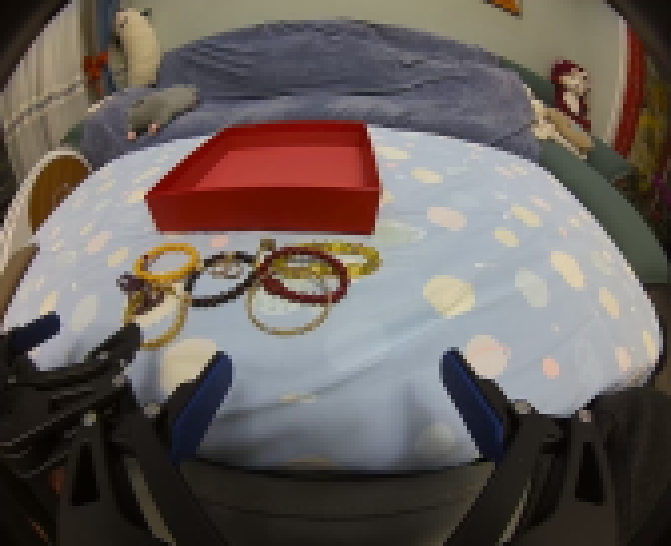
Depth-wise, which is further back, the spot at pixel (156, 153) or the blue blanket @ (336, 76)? blue blanket @ (336, 76)
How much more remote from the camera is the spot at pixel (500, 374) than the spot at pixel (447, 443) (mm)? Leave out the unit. 27
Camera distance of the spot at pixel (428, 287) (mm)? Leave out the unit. 203
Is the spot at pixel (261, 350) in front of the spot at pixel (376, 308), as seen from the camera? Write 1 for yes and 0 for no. 1
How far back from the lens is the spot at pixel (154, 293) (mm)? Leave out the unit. 191
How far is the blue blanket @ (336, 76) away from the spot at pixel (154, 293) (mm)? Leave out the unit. 1337
